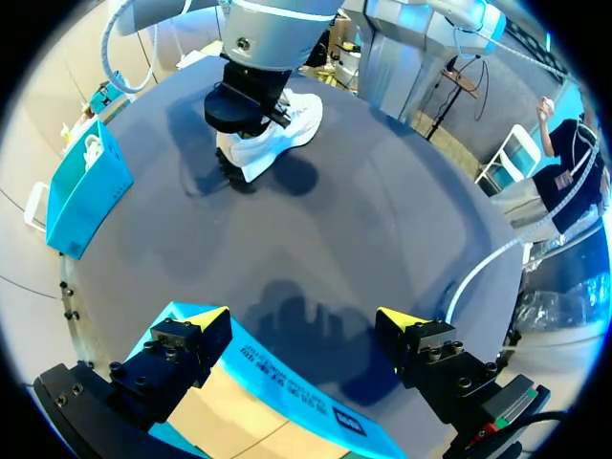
(1) What's the range from the camera to the spot at <252, 255>?
Solution: roughly 33.0 cm
(2) I'm wondering how far the spot at <401, 328> is from the spot at <275, 199>.
Solution: roughly 32.5 cm
(3) Between the spot at <332, 202> and the spot at <246, 71>, what's closest to the camera?
Solution: the spot at <246, 71>
(4) Not the pixel distance, the real one: how far is the spot at <252, 255> from the spot at <246, 71>?
Solution: roughly 27.6 cm
(5) I need to know if the spot at <401, 328> is closer than 5 cm to the camera. (Y/N)
Solution: N
(6) What's the z-distance of the spot at <283, 402> from the camera?
Solution: roughly 15.0 cm
(7) Work out which of the spot at <258, 291> and the spot at <275, 199> is closer to the camera.
Solution: the spot at <258, 291>
(8) Tell me the distance between the spot at <283, 402> and the spot at <332, 202>.
Solution: roughly 32.6 cm
